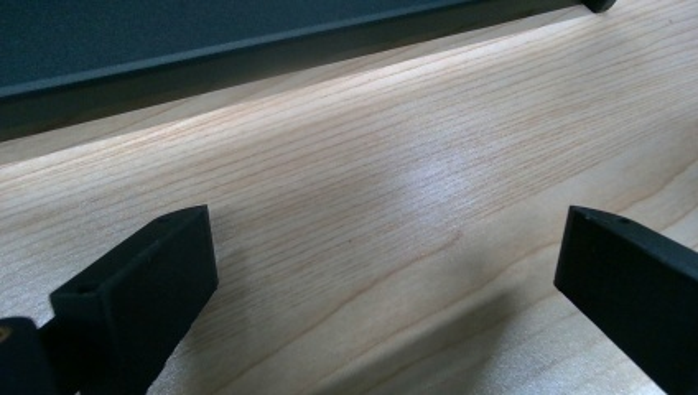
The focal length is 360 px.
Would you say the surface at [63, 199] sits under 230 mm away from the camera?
Yes.
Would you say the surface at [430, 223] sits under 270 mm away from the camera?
Yes.
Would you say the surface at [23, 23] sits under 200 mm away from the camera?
Yes.
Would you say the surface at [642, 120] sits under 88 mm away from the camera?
No.
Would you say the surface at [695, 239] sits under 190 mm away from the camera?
Yes.
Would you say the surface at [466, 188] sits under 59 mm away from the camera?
No.
